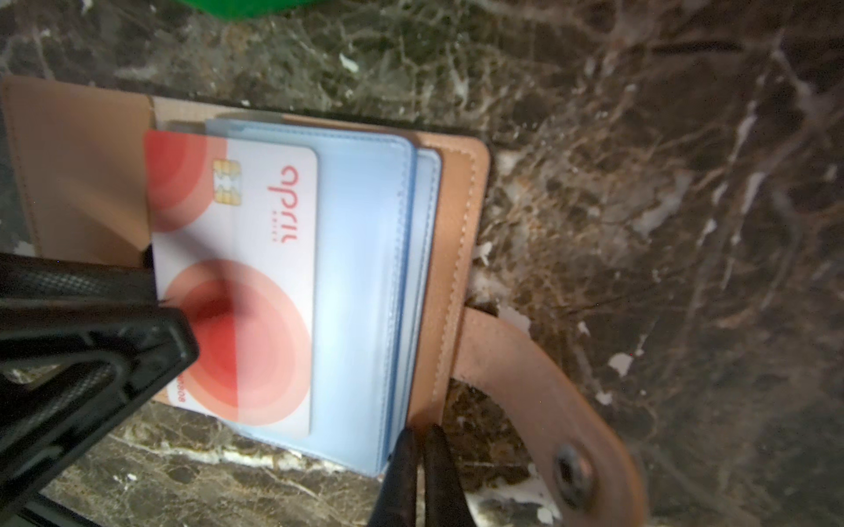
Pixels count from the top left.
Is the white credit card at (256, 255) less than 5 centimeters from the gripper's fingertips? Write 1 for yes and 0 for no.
0
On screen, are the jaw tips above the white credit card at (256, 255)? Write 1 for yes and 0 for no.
0
